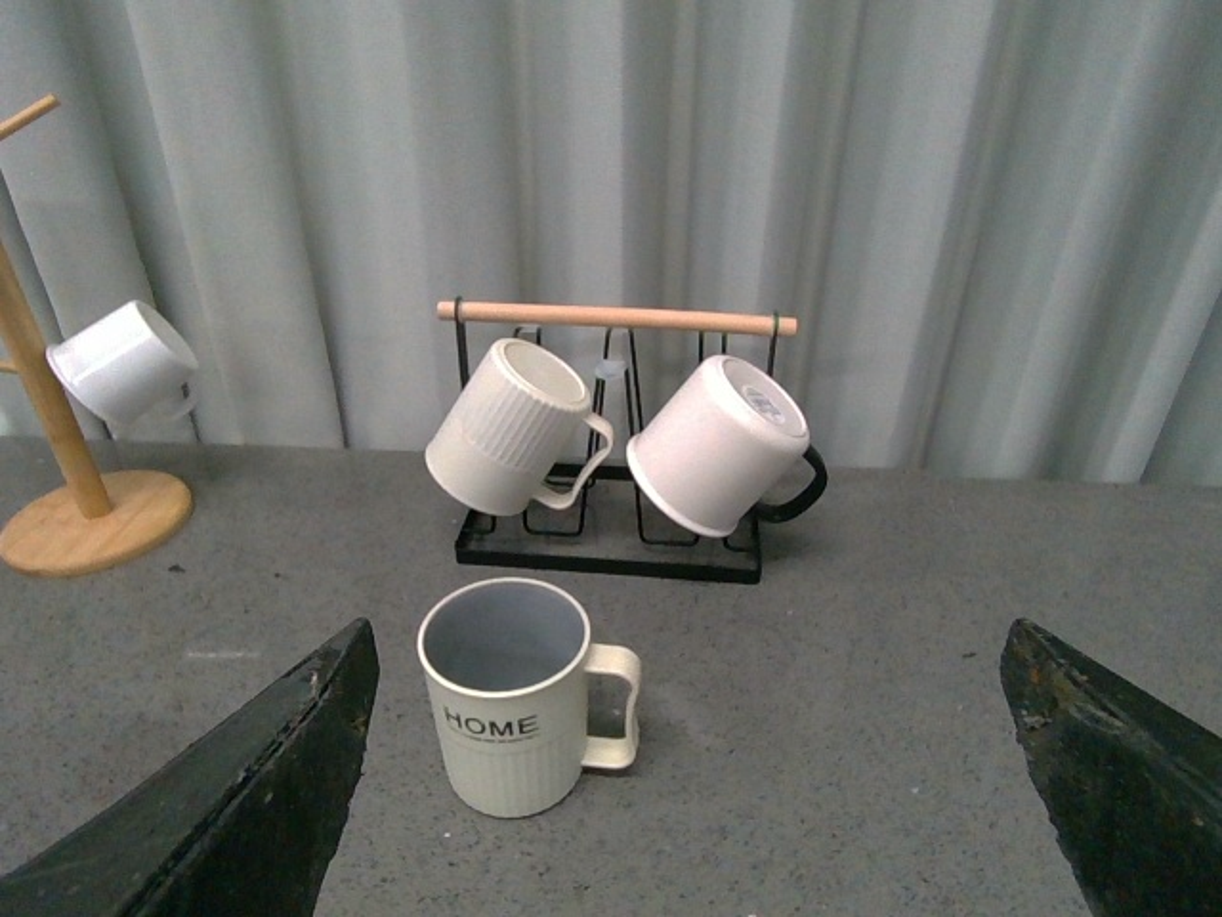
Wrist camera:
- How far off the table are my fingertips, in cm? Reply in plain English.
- The drop is 28.3 centimeters.
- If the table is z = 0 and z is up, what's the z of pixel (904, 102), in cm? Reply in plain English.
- It's 30.5 centimeters up.
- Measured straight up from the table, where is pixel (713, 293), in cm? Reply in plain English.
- Its height is 15.1 centimeters.
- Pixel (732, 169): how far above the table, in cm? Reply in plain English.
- It's 25.3 centimeters up.
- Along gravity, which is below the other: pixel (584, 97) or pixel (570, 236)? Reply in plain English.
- Pixel (570, 236) is lower.
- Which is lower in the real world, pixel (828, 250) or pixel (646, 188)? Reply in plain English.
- It's pixel (828, 250).
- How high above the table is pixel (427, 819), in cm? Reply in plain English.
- Its height is 0.0 centimeters.
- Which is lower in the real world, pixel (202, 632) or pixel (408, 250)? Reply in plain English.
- Pixel (202, 632) is lower.
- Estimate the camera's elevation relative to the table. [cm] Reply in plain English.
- It's 35.4 centimeters up.
